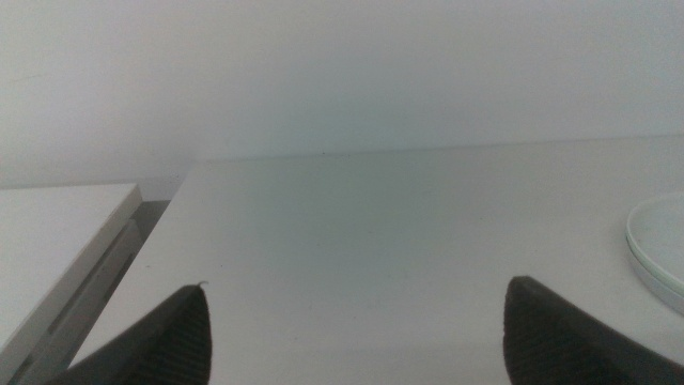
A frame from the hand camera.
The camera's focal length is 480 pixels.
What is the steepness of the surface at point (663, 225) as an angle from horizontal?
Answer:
1 degree
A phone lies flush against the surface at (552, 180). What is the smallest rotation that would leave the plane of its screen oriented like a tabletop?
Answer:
0 degrees
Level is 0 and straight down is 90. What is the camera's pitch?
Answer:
28 degrees
